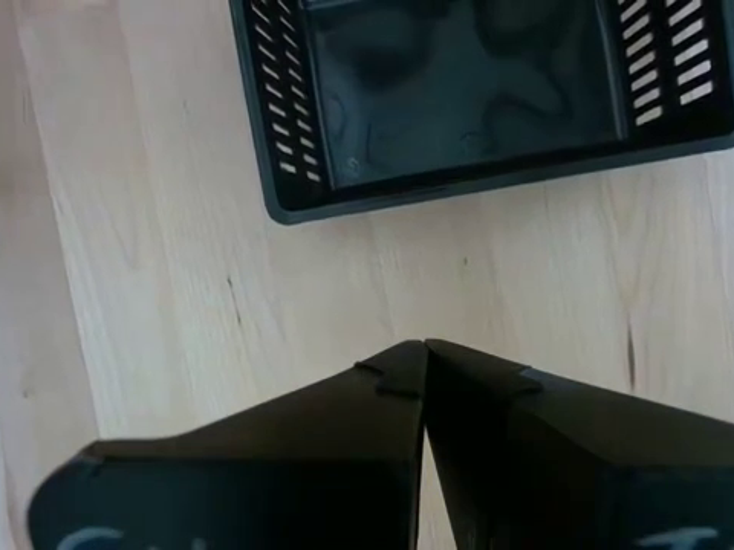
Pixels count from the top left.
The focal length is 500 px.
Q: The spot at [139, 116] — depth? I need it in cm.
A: It's 22.2 centimeters away.
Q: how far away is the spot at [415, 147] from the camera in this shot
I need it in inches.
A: I'd estimate 8.2 inches.
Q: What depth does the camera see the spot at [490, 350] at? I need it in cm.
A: Roughly 21.1 centimeters.
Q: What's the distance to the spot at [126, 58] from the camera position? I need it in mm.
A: About 222 millimeters.
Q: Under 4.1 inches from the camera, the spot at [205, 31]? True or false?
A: false
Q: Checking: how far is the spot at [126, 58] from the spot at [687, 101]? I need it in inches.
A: About 8.9 inches apart.
